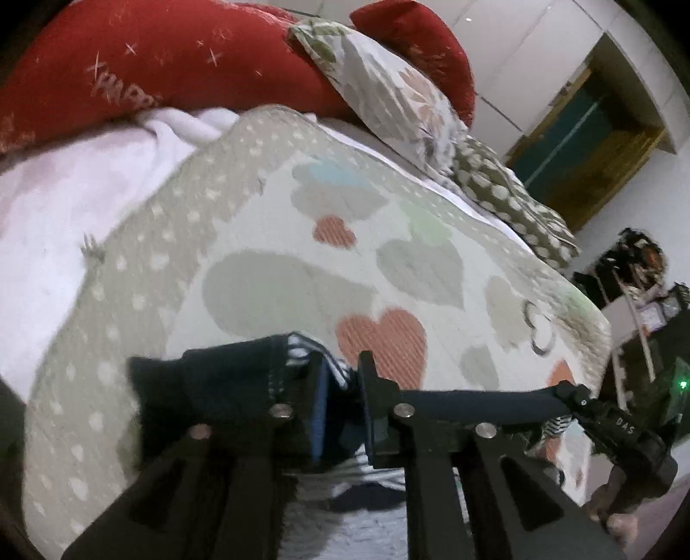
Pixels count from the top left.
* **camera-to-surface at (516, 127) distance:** 52.9 inches
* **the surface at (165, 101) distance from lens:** 9.8 inches
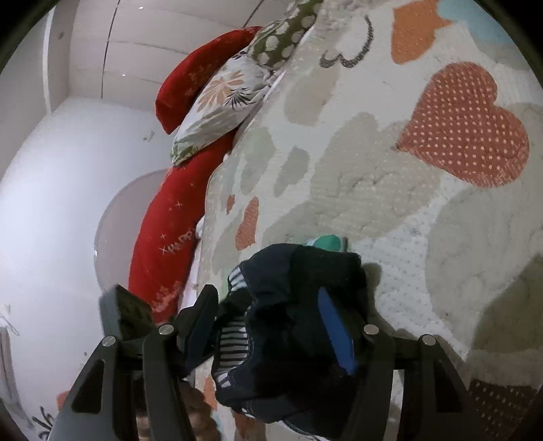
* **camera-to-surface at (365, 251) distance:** 4.8 inches
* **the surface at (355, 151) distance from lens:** 5.8 inches
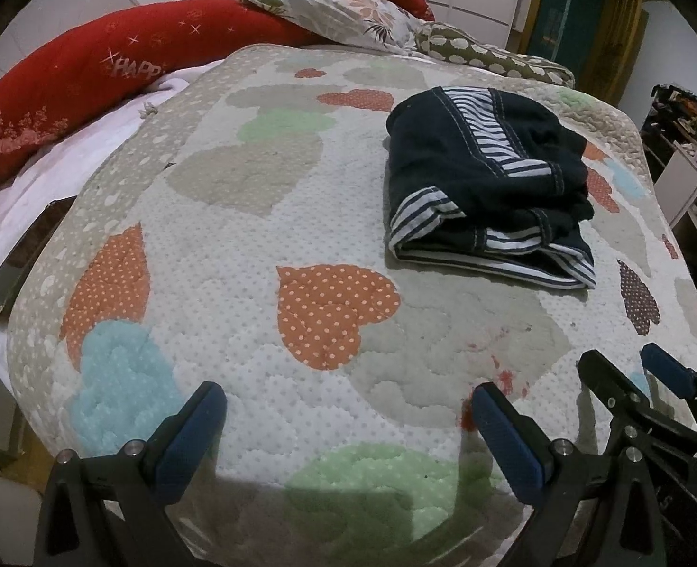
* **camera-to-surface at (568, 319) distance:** 5.6 inches
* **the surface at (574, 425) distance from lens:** 4.2 inches
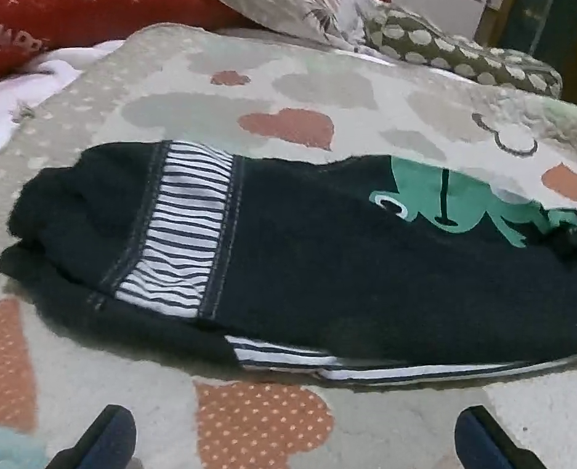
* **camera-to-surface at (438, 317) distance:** 7.1 inches
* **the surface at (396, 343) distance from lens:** 6.6 inches
